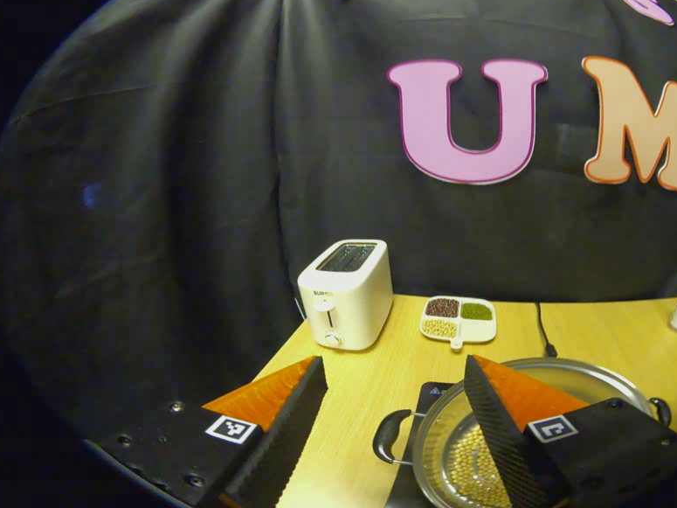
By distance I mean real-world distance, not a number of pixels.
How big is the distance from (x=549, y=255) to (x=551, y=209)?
0.114 m

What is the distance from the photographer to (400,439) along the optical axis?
0.288 metres

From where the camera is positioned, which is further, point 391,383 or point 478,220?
point 478,220

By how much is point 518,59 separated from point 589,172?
0.288 metres

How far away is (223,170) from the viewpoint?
0.545 m

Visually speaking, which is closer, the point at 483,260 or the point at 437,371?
the point at 437,371

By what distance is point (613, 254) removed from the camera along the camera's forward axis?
37.4cm

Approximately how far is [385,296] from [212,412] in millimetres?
475

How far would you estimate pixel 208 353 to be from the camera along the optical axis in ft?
1.903

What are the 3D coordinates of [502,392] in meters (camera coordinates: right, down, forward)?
(0.064, 0.068, 0.088)

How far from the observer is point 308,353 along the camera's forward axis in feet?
1.600

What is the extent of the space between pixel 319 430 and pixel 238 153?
607 mm

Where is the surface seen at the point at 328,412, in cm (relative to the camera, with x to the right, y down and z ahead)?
(-2.7, 26.4, 35.4)

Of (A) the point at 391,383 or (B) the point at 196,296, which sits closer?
(A) the point at 391,383

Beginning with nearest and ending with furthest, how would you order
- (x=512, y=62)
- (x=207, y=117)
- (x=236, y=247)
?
(x=512, y=62) → (x=207, y=117) → (x=236, y=247)

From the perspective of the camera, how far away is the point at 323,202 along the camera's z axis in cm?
61.2

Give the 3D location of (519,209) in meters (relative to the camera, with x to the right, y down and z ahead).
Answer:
(0.343, -0.096, 0.446)

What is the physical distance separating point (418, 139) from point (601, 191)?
1.285 feet

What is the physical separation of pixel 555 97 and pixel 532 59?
3.88 inches

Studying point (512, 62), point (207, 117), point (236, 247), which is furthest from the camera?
point (236, 247)

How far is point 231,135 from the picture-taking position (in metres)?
0.534

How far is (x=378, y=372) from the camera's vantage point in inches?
16.65

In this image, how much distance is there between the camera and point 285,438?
78 millimetres
